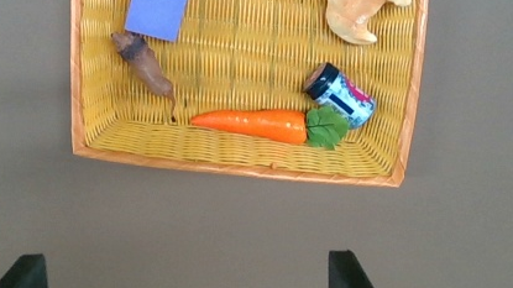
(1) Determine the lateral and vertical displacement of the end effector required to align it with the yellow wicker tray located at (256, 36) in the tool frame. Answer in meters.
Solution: 0.058 to the right; 0.069 up
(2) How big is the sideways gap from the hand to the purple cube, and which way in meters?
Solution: 0.056 to the left
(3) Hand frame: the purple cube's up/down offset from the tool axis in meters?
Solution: 0.100 up
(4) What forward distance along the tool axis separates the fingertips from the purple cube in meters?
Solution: 0.380
